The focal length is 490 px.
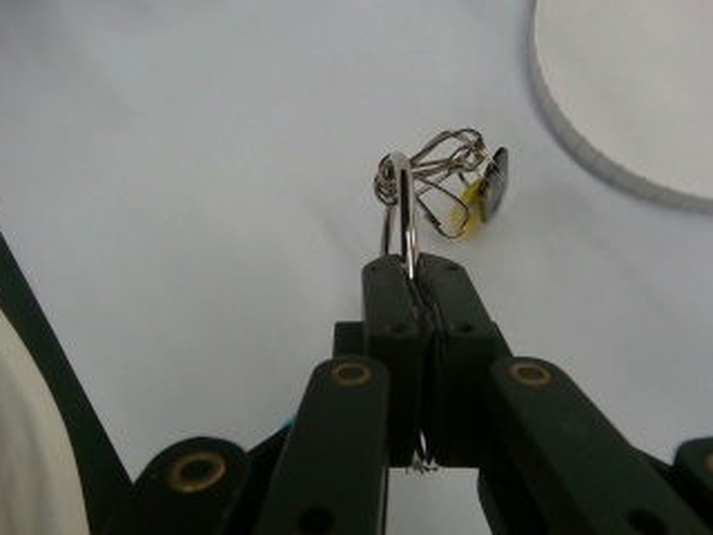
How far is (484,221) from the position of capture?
0.735 ft

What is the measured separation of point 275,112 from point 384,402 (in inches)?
8.76

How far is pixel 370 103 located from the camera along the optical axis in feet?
0.818

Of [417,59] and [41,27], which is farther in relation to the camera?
[41,27]

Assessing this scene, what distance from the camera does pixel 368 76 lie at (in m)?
0.253

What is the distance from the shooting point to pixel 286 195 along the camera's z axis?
24.9cm

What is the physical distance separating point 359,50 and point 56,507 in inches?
14.07

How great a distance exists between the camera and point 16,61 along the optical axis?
0.999 feet

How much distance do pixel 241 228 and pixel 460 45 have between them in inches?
5.74

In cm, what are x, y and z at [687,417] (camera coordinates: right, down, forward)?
(13.6, 6.2, 19.4)

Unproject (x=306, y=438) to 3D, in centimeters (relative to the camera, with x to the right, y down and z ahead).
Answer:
(-0.6, 2.1, 6.1)

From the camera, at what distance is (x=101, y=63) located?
0.953ft

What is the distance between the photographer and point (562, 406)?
0.066 meters

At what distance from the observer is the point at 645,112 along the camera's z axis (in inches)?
8.18

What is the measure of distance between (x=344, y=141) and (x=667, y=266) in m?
0.161

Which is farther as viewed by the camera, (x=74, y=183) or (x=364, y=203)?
(x=74, y=183)

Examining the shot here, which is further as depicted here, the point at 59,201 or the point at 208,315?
the point at 59,201

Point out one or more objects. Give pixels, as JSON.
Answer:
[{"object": "key ring", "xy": [402, 206]}]
